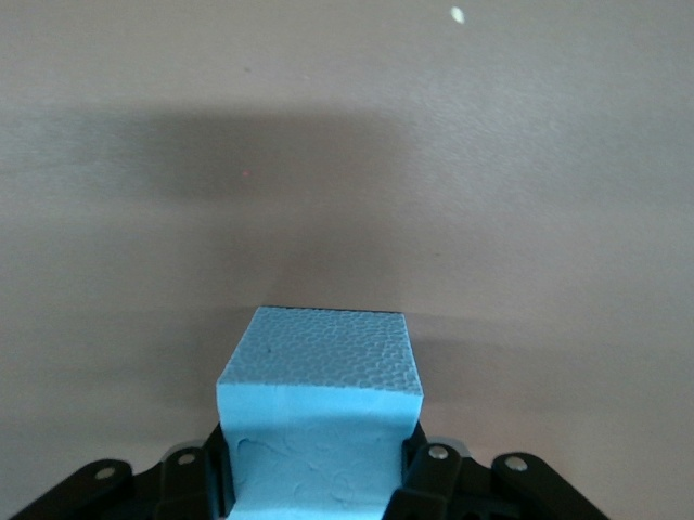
Prompt: Could you estimate how far the surface at (519,296) is from the camera, in millimeters? Use a full sentence.
Response: The camera sees the surface at (519,296) at a depth of 169 mm.

Prompt: please estimate depth for the surface at (274,173)
Answer in millimeters. Use a full sentence.
Response: The surface at (274,173) has a depth from the camera of 158 mm.

Prompt: Distance of the surface at (410,237) relative to the surface at (93,282), in millimeters? Use a full sentence.
Response: Between the surface at (93,282) and the surface at (410,237), the distance is 129 mm.

Prompt: Let me know the depth of the surface at (216,478). Answer in millimeters. Use a full sentence.
Response: The z-distance from the camera to the surface at (216,478) is 120 mm.

Prompt: Where along the depth axis is the surface at (556,493), counting from the camera, in millimeters? Tell me briefly.
Response: The camera depth at the surface at (556,493) is 95 mm.

Prompt: Tell me the distance between the surface at (519,296) and the surface at (599,264). Answer in millimeters. Use a full sentence.
Response: The surface at (599,264) lies at a distance from the surface at (519,296) of about 33 mm.

Prompt: How much is the distance from the surface at (556,493) to the surface at (274,173), in millimeters? Use a full sentence.
Response: distance from the surface at (556,493) to the surface at (274,173) is roughly 131 mm

